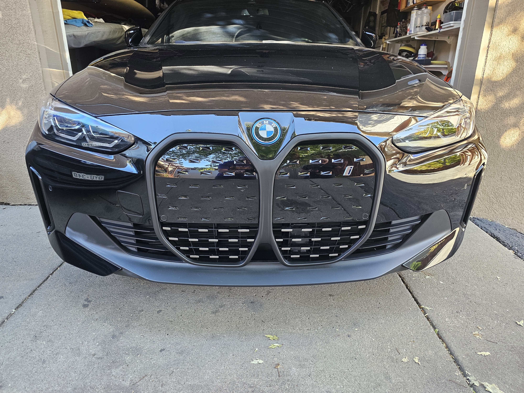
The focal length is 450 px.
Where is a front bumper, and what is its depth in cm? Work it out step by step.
Location: (130, 176)
Endpoints: (42, 210), (466, 217)
Size in pixels = sqrt((466 - 42)^2 + (217 - 210)^2) = 424 px
Physical size ≈ 159.2 cm
Distance = focal length * physical size / size in pixels = 450 * 159.2 / 424 = 169.0 cm
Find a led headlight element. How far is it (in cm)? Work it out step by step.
Location: (81, 129)
Endpoints: (41, 115), (129, 146)
Size in pixels = sqrt((129 - 41)^2 + (146 - 115)^2) = 93 px
Physical size ≈ 33.6 cm
Distance = focal length * physical size / size in pixels = 450 * 33.6 / 93 = 162.6 cm
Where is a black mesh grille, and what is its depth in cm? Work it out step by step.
Location: (287, 237)
Endpoints: (117, 239), (418, 226)
Size in pixels = sqrt((418 - 117)^2 + (239 - 226)^2) = 301 px
Physical size ≈ 112.8 cm
Distance = focal length * physical size / size in pixels = 450 * 112.8 / 301 = 168.6 cm
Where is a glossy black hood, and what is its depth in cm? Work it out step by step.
Location: (256, 81)
Endpoints: (67, 81), (457, 94)
Size in pixels = sqrt((457 - 67)^2 + (94 - 81)^2) = 390 px
Physical size ≈ 156.0 cm
Distance = focal length * physical size / size in pixels = 450 * 156.0 / 390 = 180.0 cm
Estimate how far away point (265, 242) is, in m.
1.643
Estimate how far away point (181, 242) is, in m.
1.670
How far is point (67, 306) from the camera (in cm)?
196.4
